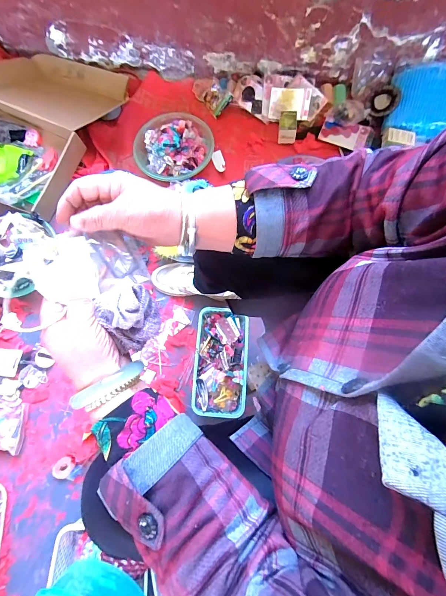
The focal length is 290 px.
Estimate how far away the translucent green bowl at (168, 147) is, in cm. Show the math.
Edge pixels: (132, 147), (214, 147)
Real size ≈ 24.9 cm
Apparent size = 214 − 132 = 82 px
Distance = focal length × real size ÷ apparent size = 290 × 24.9 ÷ 82 = 88.1 cm
